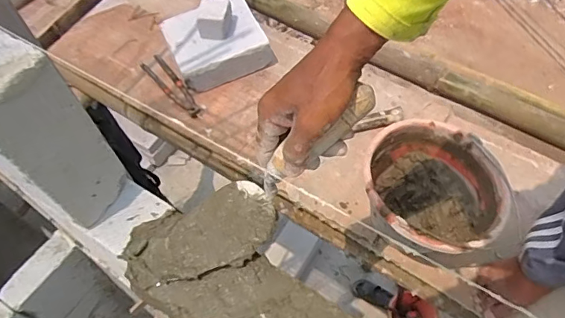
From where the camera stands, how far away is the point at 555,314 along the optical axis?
0.844m

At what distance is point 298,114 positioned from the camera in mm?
377

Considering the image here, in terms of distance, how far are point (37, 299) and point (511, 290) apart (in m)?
1.077

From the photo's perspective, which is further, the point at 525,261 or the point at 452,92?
the point at 452,92

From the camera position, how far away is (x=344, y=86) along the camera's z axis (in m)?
0.374

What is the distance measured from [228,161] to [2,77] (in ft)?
2.241

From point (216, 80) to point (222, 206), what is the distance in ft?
2.144

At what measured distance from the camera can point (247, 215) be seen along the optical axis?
18.23 inches

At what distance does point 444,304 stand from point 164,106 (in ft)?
2.428

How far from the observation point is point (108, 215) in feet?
1.654

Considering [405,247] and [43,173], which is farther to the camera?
[405,247]

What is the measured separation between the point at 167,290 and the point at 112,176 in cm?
13.1

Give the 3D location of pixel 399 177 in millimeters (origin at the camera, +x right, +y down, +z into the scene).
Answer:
(229, 36, 910)

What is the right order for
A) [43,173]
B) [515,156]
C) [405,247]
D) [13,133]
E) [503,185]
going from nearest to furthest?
[13,133]
[43,173]
[503,185]
[405,247]
[515,156]

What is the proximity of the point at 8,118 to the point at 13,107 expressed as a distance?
0.033 ft

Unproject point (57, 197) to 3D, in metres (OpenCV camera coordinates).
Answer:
(-0.210, 0.036, 0.438)

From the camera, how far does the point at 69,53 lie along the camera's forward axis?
49.42 inches

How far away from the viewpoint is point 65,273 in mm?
1203

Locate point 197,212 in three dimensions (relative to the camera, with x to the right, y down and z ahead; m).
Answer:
(-0.088, 0.056, 0.486)

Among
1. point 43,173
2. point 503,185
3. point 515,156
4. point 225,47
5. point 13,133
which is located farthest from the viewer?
point 225,47

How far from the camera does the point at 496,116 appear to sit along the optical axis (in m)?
1.092

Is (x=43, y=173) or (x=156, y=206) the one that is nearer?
(x=43, y=173)

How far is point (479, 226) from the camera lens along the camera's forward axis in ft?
2.630
